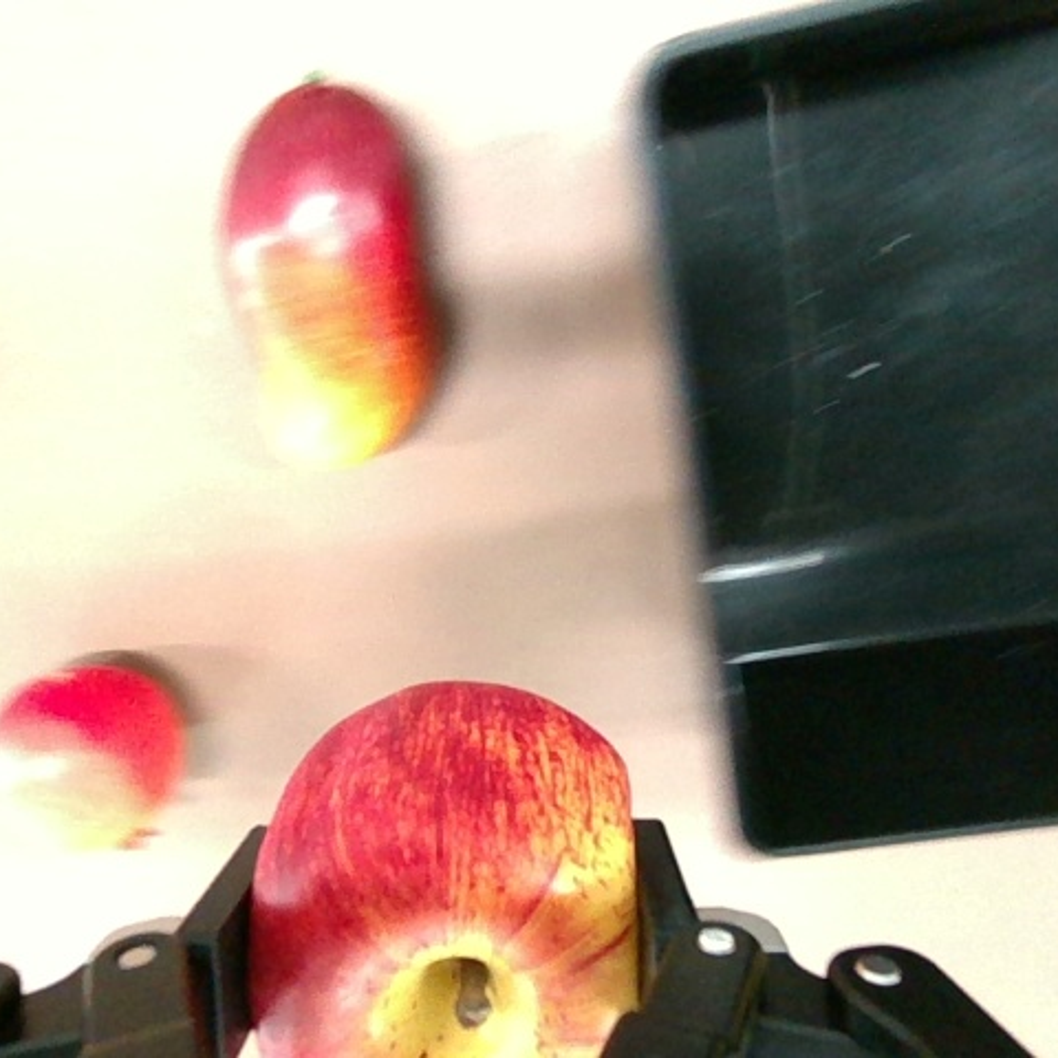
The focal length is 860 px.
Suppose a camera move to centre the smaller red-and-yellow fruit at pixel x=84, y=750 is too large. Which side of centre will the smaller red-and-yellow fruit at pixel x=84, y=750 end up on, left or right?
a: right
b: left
a
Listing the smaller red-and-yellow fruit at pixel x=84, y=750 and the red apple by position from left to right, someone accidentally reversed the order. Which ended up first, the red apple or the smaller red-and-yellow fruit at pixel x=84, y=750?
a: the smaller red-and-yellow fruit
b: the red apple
b
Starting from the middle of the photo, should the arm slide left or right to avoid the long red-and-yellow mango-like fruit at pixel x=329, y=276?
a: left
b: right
b
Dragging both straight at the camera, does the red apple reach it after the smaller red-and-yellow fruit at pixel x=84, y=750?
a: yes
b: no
b
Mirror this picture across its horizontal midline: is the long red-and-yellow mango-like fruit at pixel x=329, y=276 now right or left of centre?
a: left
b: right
a
